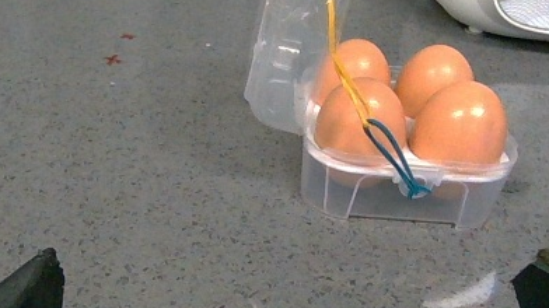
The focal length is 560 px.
How wide is the egg at (462, 122), so I know how far to open the claw (centimeters)? Digits only.
4.2
Distance of the egg at (462, 122) from the lens (centimeters)? Digits only.
24.9
